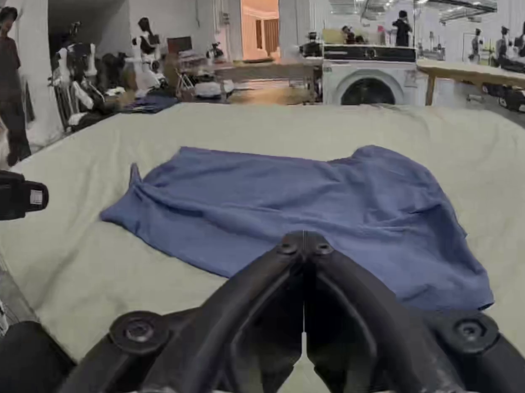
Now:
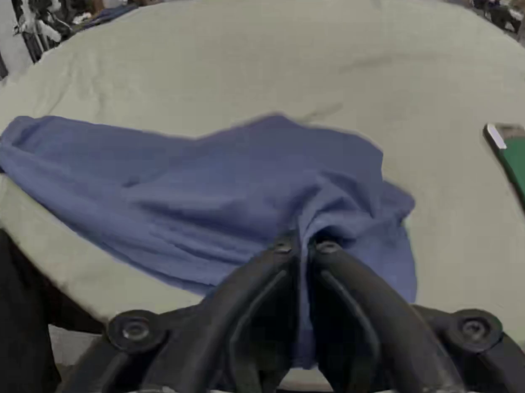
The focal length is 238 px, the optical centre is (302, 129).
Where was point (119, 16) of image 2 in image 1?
[161, 110]
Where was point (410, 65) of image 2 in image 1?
[473, 203]
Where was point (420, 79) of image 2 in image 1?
[484, 217]
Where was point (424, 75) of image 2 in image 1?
[486, 211]
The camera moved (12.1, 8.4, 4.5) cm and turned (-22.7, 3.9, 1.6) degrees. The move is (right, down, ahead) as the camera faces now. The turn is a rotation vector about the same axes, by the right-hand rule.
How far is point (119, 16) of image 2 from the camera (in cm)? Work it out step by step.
Match in image 1: (161, 110)
Lens distortion: too large to triangulate
Estimated depth ≈ 86.5 cm
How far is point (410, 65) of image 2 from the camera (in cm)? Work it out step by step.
Match in image 1: (473, 203)
Lens distortion: too large to triangulate
Estimated depth ≈ 36.5 cm
